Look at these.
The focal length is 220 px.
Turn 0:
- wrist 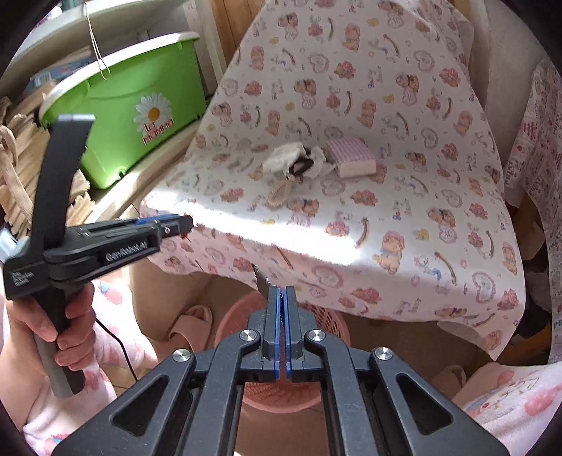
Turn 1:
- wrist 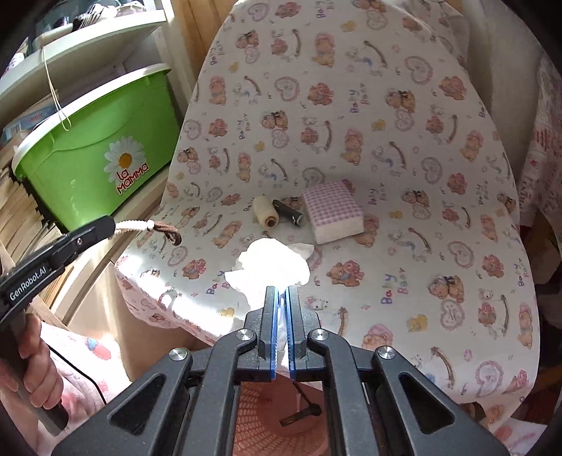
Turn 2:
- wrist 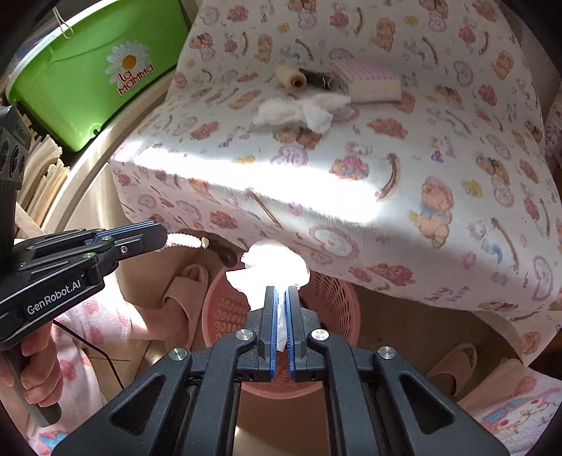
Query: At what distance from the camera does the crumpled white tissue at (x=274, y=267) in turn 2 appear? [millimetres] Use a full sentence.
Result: The crumpled white tissue at (x=274, y=267) in turn 2 appears at a camera distance of 131 millimeters.
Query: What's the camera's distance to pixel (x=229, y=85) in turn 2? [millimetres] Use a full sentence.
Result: Looking through the camera, pixel (x=229, y=85) in turn 2 is about 239 millimeters away.
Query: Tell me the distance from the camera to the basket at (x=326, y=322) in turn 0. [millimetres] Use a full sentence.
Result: Seen from the camera, the basket at (x=326, y=322) in turn 0 lies at a depth of 415 millimeters.
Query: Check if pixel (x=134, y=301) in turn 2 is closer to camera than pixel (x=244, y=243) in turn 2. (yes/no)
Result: No
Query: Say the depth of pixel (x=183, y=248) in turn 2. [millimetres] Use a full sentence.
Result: Seen from the camera, pixel (x=183, y=248) in turn 2 lies at a depth of 570 millimeters.
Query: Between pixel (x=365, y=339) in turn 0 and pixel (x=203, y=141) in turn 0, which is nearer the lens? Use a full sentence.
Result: Looking at pixel (x=203, y=141) in turn 0 and pixel (x=365, y=339) in turn 0, what sits nearer the lens is pixel (x=203, y=141) in turn 0.
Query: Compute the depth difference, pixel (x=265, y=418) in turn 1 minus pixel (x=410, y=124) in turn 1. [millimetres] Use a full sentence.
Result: Along the optical axis, pixel (x=265, y=418) in turn 1 is offset behind pixel (x=410, y=124) in turn 1 by 195 millimeters.
